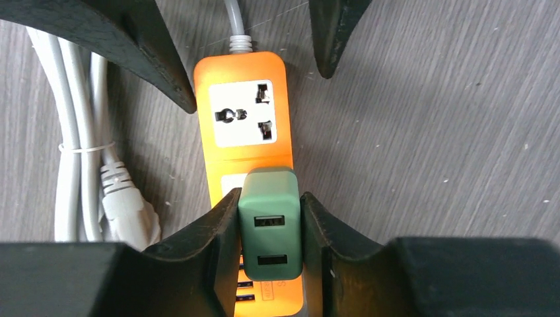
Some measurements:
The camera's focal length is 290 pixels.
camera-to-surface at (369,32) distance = 17 cm
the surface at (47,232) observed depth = 20 cm
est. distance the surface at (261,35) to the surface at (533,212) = 22 cm
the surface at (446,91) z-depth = 18 cm
